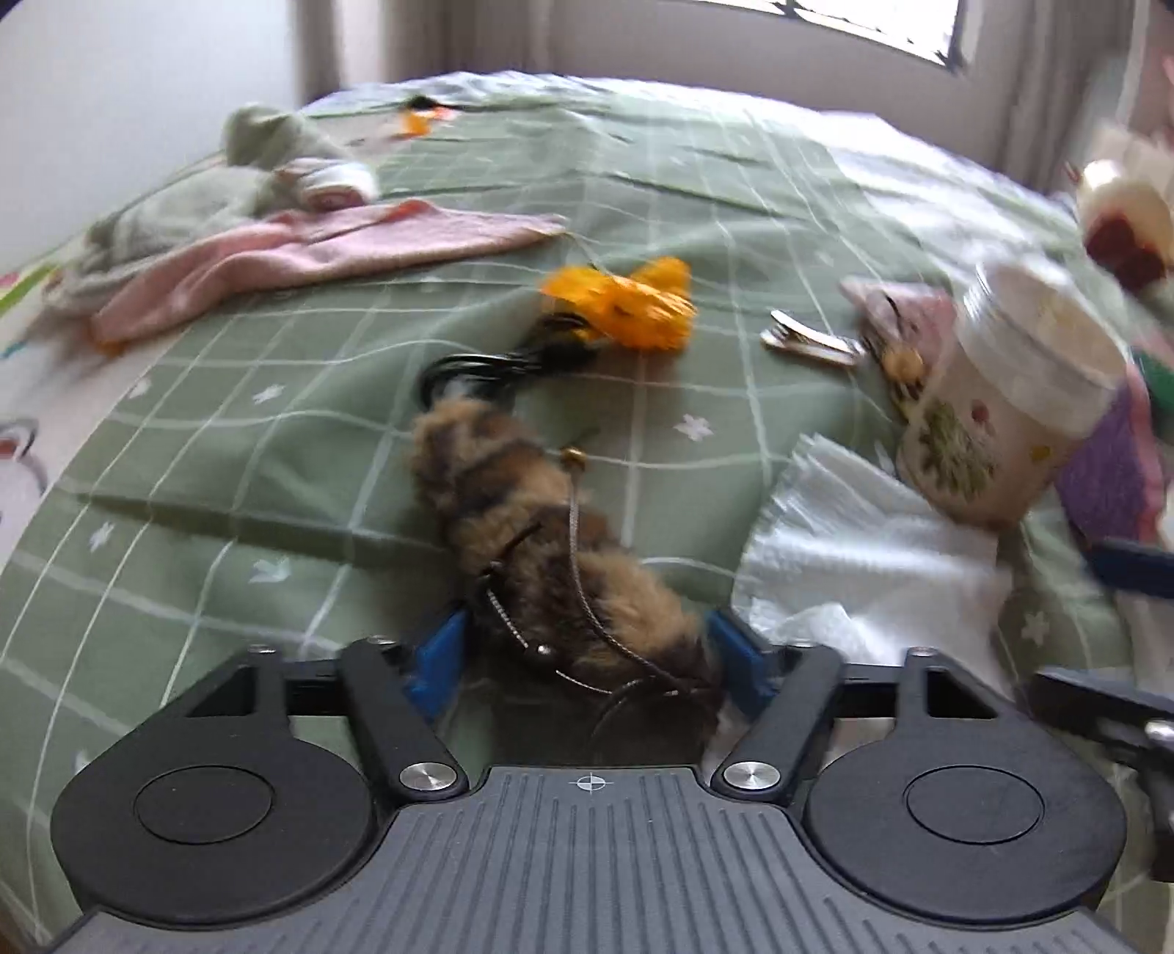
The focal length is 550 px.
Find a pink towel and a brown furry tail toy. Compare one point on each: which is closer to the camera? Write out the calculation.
Pink towel: pixel (291, 249), depth ≈ 31.9 cm
Brown furry tail toy: pixel (499, 498), depth ≈ 15.7 cm
Depths: 15.7 < 31.9
Answer: brown furry tail toy
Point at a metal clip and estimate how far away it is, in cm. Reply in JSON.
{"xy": [789, 336], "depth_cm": 26.2}
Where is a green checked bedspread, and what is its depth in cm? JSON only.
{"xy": [238, 505], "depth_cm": 17.7}
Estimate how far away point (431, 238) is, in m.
0.323
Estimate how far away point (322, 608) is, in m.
0.154
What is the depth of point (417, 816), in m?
0.052
